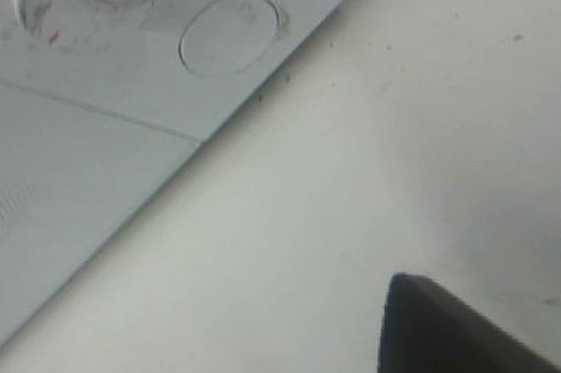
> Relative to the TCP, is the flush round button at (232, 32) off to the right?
Yep
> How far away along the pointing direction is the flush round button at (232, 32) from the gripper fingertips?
Something like 12.8 cm.
